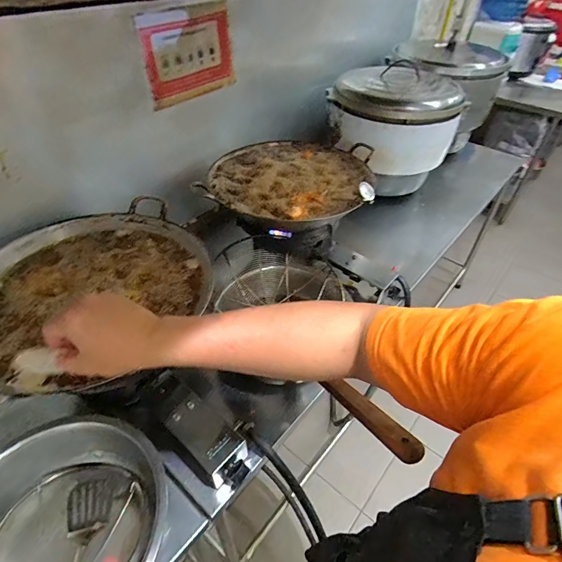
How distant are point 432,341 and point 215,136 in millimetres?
1069

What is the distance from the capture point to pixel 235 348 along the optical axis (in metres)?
0.447

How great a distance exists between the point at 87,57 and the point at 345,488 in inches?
62.66

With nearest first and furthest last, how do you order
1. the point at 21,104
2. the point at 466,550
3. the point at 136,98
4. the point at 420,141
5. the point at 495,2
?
the point at 466,550 < the point at 21,104 < the point at 136,98 < the point at 420,141 < the point at 495,2

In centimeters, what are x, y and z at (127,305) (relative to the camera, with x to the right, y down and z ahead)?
(-18.2, 2.9, 44.6)

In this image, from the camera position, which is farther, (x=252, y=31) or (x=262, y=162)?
(x=252, y=31)

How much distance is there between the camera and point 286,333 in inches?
17.77

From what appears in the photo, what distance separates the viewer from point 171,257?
82.7 cm

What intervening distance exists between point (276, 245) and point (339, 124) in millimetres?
590

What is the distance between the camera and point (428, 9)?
2018mm

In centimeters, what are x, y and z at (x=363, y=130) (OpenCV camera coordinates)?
(28.3, -51.4, 128.8)

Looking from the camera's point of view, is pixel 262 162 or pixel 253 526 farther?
pixel 253 526

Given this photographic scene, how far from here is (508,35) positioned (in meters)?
2.236

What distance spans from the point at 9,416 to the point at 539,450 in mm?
977

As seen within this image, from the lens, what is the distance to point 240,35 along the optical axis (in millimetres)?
1301

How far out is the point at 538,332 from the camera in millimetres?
265

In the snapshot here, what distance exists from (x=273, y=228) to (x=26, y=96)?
2.039ft

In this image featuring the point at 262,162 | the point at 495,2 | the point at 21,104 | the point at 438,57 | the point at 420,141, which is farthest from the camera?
the point at 495,2

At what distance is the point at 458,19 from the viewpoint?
7.053 ft

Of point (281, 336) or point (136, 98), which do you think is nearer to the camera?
point (281, 336)

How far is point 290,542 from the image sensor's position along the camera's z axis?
1352mm

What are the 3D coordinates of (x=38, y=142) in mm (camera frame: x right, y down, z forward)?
(-539, -308, 836)

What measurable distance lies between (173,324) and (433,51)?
165.9cm
